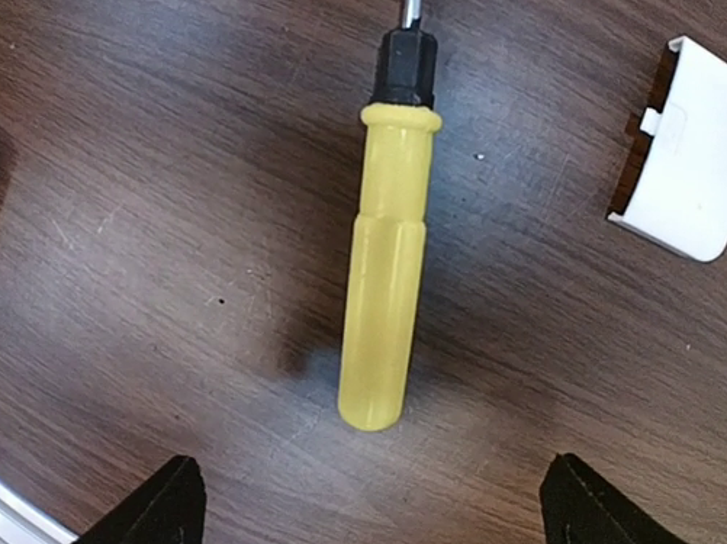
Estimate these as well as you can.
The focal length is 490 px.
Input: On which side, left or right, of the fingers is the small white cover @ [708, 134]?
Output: Right, judging by the image.
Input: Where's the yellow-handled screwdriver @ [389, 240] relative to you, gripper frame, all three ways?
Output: 0.4 centimeters right, 4.0 centimeters up and 3.6 centimeters forward, gripper frame.
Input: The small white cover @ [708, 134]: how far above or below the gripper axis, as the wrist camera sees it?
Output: 6.6 centimeters up relative to the gripper axis.
